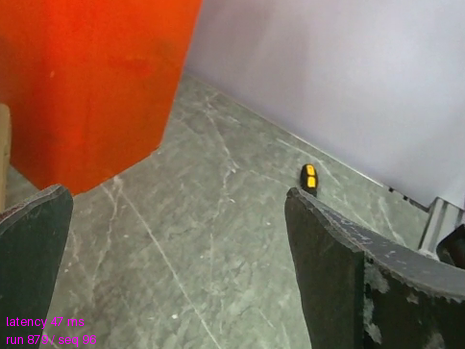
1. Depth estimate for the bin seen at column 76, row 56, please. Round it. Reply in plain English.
It's roughly 45 centimeters from the lens.
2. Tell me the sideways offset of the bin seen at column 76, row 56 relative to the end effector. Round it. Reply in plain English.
My estimate is 12 centimeters to the left.
